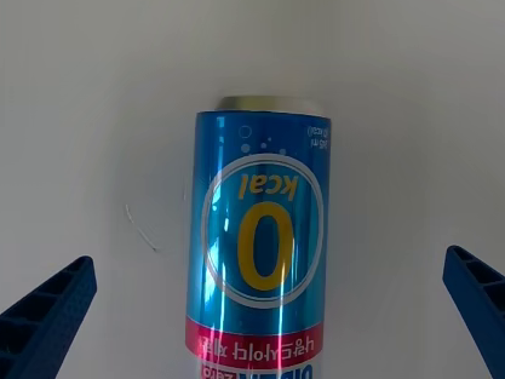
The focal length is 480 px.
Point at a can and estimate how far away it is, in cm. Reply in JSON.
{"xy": [258, 297], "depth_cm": 16.0}
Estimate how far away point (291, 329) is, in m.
0.162
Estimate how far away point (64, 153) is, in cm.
22.1
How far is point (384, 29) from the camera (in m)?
0.214
